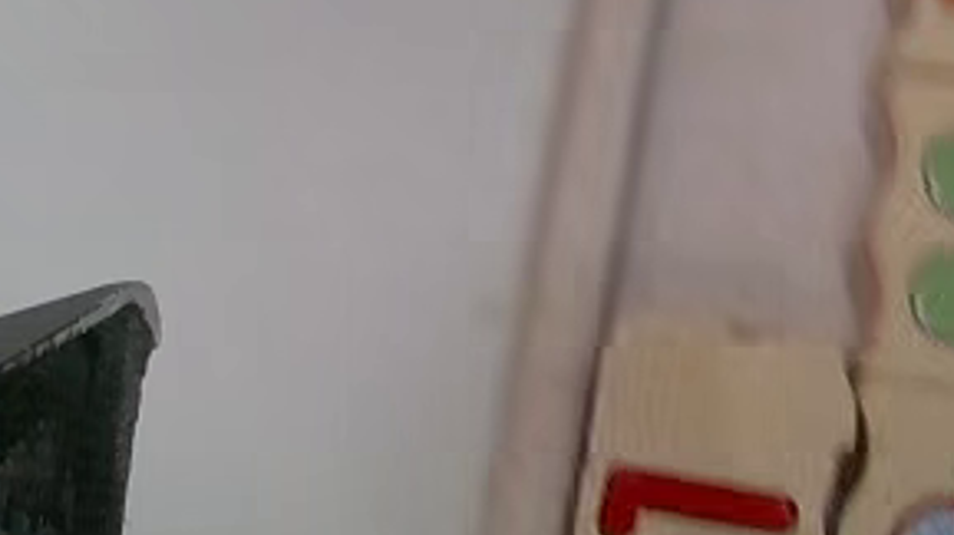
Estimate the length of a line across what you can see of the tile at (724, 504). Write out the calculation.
Physical size ~ 2.5 cm
Edges: (581, 480), (819, 520)
Apparent size = sqrt((819 - 581)**2 + (520 - 480)**2) = 241 px
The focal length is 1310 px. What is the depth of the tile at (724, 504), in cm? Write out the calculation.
Distance from the camera = focal length * physical size / apparent size = 1310 * 2.5 / 241 = 13.6 cm
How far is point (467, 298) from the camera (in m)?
0.152
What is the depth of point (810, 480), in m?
0.138
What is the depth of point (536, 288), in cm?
15.1
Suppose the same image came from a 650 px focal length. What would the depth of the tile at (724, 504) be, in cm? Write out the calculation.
Distance from the camera = focal length * physical size / apparent size = 650 * 2.5 / 241 = 6.7 cm
